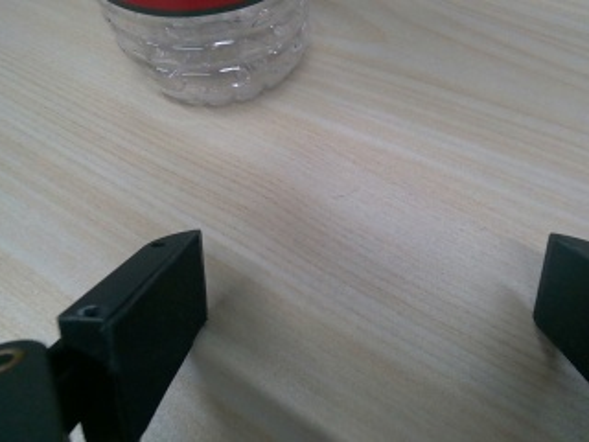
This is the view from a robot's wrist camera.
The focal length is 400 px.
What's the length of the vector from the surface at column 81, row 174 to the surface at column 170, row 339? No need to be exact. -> ~78 mm
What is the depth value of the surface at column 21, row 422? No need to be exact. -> ~46 mm
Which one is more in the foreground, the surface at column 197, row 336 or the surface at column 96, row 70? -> the surface at column 197, row 336
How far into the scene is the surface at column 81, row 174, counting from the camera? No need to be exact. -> ~128 mm
